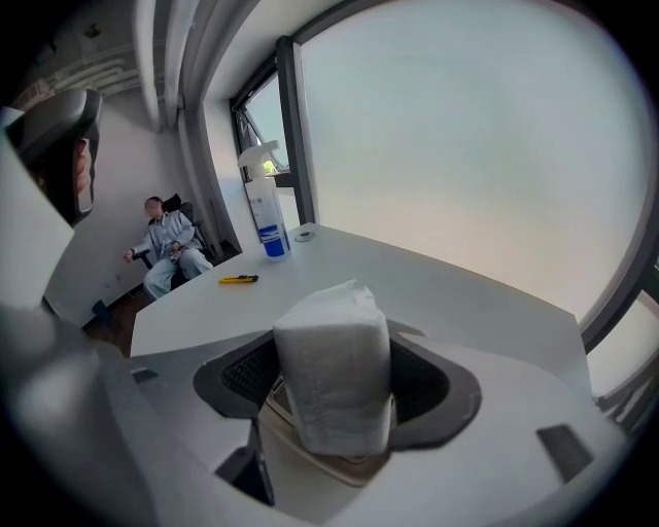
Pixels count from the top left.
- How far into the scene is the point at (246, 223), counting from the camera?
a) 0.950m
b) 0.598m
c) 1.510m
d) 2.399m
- c) 1.510m
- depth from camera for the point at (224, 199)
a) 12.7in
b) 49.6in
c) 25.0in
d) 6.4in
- b) 49.6in
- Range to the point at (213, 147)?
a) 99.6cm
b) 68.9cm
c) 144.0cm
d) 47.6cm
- a) 99.6cm
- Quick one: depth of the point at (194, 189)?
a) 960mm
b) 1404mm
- b) 1404mm
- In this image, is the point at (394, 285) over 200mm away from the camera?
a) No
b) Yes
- b) Yes
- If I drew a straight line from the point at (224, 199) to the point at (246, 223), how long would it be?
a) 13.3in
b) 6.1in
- a) 13.3in
